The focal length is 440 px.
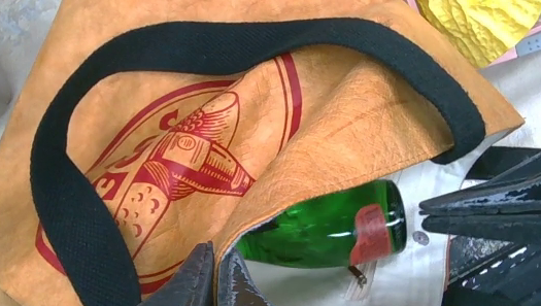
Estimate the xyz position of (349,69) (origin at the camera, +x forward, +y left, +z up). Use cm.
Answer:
(19.7, -3.4, 3.6)

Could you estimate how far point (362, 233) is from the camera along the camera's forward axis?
0.687ft

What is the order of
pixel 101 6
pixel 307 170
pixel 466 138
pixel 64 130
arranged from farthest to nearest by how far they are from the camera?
pixel 101 6
pixel 64 130
pixel 466 138
pixel 307 170

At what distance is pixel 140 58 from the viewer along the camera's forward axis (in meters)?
0.26

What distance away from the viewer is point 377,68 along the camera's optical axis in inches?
7.29

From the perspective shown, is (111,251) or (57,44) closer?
(111,251)

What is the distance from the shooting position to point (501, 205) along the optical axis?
160 mm

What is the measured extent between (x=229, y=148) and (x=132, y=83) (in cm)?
9.3

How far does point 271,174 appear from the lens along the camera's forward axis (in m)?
0.15

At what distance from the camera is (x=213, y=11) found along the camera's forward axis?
28.1 centimetres

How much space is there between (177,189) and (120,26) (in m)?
0.14

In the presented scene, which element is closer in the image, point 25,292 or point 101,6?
point 25,292

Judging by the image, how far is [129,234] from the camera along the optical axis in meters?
0.19

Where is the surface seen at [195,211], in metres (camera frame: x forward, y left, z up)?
(0.196, 0.034, -0.026)

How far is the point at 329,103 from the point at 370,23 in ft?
0.15

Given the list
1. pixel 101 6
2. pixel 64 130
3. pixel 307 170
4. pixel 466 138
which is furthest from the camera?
pixel 101 6

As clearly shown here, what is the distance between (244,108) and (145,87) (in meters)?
0.08

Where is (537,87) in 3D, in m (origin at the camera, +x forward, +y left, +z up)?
(0.429, -0.247, 0.061)

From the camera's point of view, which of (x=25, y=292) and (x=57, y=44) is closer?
(x=25, y=292)

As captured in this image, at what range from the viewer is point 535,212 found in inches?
5.85

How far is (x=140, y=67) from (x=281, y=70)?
0.09 m

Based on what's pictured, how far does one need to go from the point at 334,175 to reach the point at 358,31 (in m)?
0.07

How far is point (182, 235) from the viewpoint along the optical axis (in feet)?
0.64
